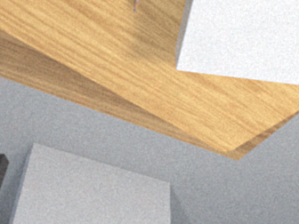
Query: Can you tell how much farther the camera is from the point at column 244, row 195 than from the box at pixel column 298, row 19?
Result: 1.84m.
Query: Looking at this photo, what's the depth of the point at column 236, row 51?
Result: 0.35m.
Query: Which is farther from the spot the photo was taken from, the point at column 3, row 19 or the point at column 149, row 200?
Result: The point at column 149, row 200.
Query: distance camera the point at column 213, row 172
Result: 1.99m.
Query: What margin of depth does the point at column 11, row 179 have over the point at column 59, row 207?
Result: 0.38m.
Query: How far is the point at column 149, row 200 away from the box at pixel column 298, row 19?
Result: 1.69m.
